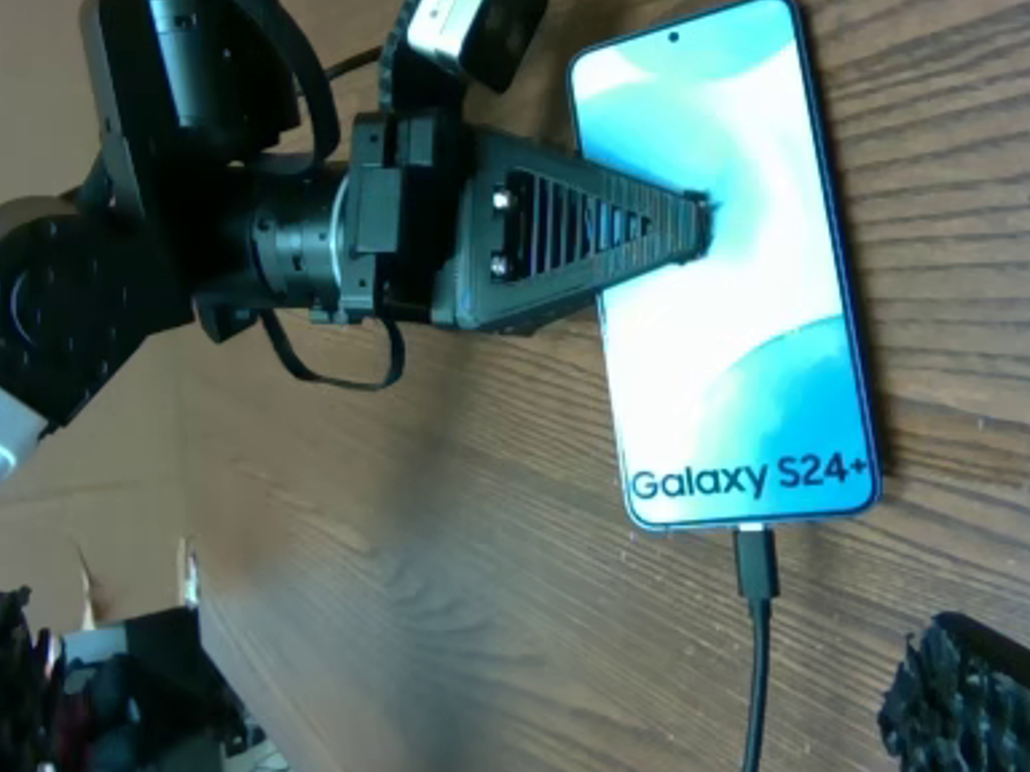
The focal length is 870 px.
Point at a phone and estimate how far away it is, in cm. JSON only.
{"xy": [730, 336], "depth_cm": 27.2}
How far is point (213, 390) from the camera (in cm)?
82.9
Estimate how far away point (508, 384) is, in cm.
41.7
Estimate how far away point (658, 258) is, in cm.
26.8
